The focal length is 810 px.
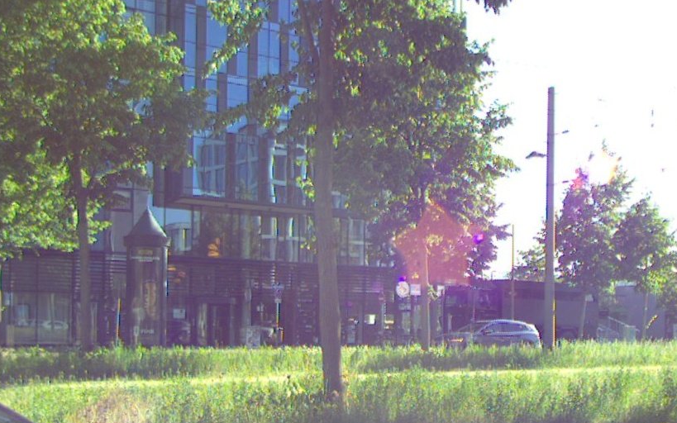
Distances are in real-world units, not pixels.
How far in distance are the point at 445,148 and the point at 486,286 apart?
2126cm

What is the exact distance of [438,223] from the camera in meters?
24.0

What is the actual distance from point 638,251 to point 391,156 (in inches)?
465

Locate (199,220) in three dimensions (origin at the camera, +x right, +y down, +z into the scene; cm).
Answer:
(-989, 60, 5787)

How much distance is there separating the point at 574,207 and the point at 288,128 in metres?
37.0

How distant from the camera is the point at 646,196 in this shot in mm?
28971

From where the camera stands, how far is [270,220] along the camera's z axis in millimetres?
55658

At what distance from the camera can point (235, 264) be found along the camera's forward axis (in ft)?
158

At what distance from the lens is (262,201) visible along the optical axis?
48442 millimetres

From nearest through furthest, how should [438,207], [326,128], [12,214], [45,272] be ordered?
1. [326,128]
2. [438,207]
3. [12,214]
4. [45,272]

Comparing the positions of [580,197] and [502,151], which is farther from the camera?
[580,197]

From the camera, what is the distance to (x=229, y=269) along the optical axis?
47779 millimetres

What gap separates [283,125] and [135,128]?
35.6 feet

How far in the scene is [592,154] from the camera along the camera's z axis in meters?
44.9

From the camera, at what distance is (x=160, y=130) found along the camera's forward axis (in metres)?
19.3

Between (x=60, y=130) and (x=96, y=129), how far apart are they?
2.23 m

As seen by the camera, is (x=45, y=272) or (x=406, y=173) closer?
(x=406, y=173)

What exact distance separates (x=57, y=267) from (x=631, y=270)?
1158 inches

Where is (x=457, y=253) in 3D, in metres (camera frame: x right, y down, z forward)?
(5.67, 1.96, 39.21)

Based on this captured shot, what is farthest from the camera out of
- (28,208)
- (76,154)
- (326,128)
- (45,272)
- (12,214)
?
(45,272)

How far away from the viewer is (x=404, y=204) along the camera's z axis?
77.7ft

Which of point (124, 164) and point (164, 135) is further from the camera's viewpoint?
point (164, 135)

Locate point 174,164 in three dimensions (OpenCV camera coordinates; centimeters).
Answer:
(-428, -115, 2135)
